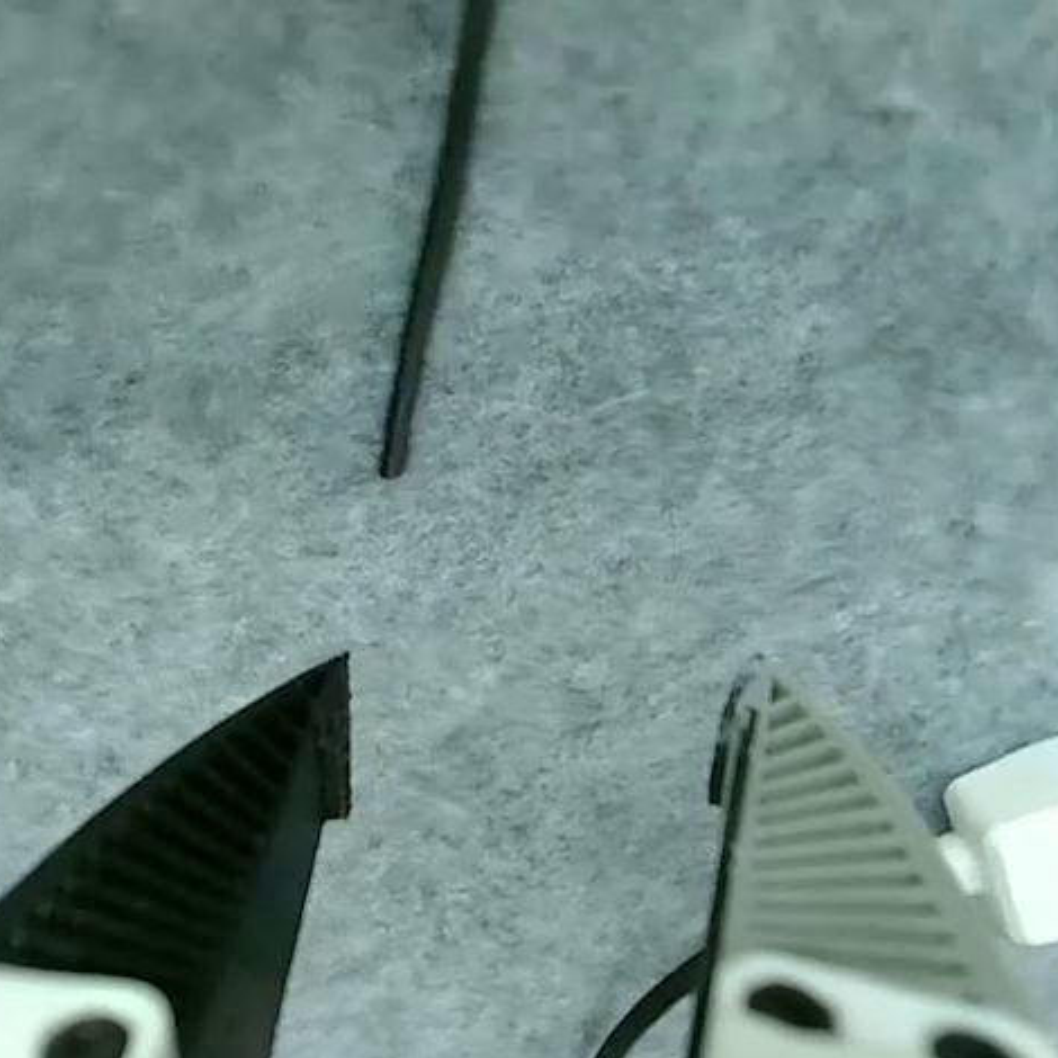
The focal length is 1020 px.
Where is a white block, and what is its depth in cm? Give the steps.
Pixel: (1041, 834)
Opposite edges: (1029, 746), (1029, 944)
Span in pixels = 944 - 746 = 198 px
Real span: about 3.4 cm
Depth = focal length * real span / span in pixels = 1020 * 3.4 / 198 = 17.5 cm
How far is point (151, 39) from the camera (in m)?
0.131
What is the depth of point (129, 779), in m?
0.187
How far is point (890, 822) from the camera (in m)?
0.096
